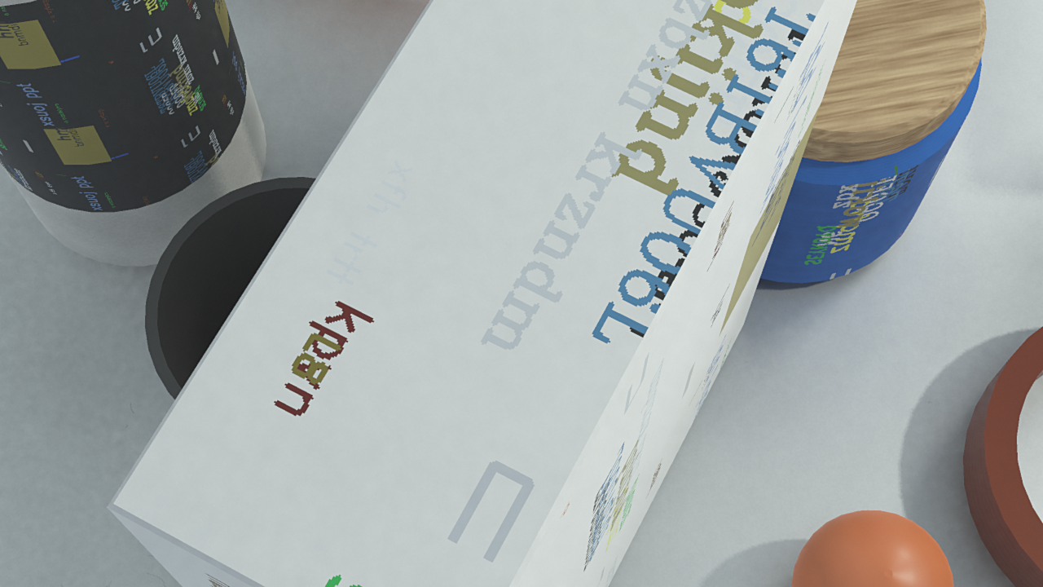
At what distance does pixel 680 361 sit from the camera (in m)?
0.335

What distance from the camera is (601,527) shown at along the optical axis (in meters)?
0.343

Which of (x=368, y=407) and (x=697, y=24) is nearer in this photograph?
(x=368, y=407)

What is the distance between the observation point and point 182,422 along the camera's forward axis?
248 millimetres

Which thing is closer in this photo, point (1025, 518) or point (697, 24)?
point (697, 24)

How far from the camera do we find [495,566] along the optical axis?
240 mm

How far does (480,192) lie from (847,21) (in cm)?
10.5

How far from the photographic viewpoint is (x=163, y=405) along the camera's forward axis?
19.31 inches

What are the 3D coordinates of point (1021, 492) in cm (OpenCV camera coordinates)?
(13.6, 5.4, 45.6)

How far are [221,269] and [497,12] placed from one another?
18.1 cm

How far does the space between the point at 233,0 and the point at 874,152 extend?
0.224 m

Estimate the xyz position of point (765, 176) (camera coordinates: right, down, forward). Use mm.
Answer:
(47, -22, 318)

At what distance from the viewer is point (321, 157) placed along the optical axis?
0.520 metres

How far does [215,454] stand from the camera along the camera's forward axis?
247 millimetres

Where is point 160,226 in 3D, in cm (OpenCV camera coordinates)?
(-10.5, -2.0, 48.4)

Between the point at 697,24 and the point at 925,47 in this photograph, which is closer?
the point at 697,24

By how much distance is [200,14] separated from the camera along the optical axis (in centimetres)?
42.3

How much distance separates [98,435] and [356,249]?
0.253 m

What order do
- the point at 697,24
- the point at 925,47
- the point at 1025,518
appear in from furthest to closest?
the point at 1025,518 → the point at 925,47 → the point at 697,24

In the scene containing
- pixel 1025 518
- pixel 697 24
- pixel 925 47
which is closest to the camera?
pixel 697 24

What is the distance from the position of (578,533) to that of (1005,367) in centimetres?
21.5

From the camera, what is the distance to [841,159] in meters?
0.427

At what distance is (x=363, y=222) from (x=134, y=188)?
216 mm
